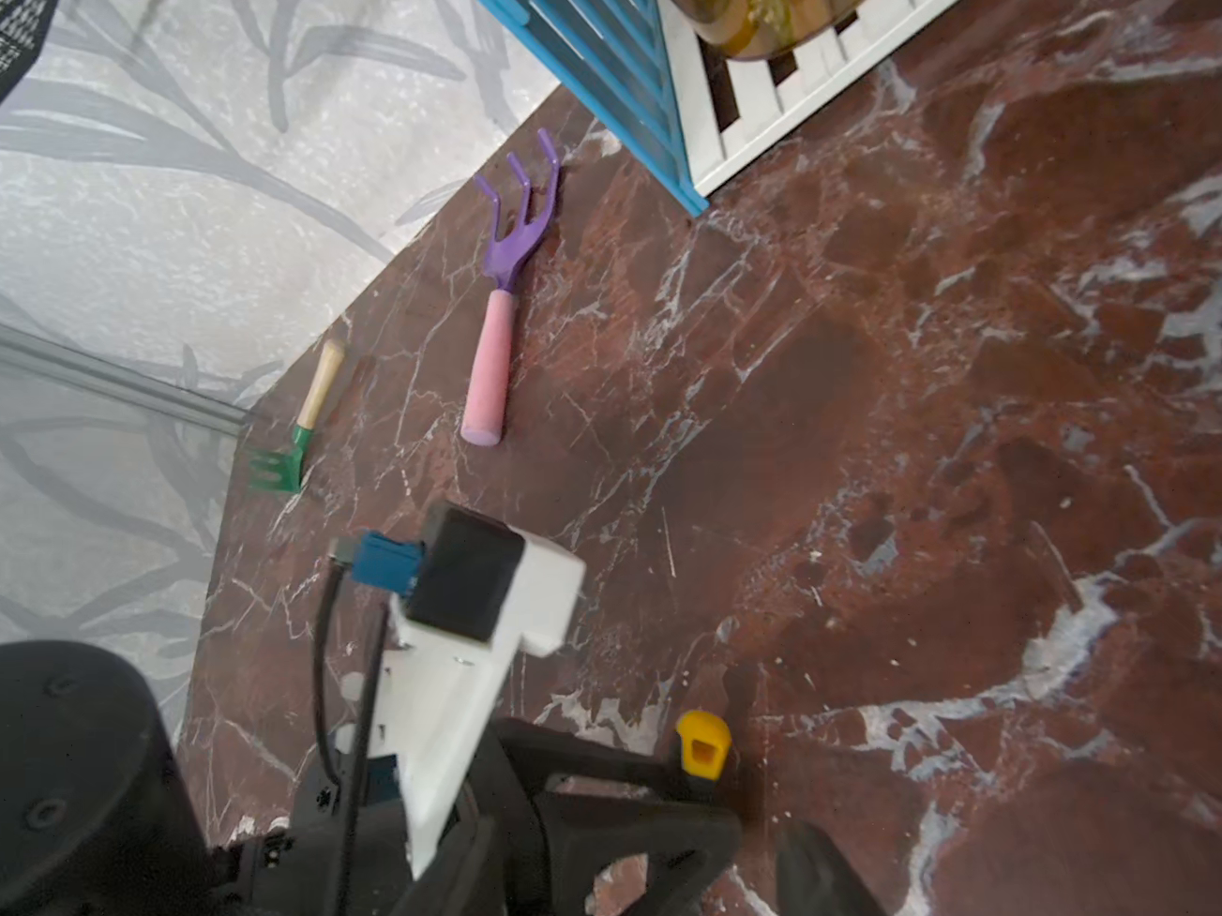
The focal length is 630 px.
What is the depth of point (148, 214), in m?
0.610
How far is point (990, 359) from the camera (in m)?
0.225
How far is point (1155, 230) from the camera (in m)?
0.202
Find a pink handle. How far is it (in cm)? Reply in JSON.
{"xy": [481, 427], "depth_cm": 40.3}
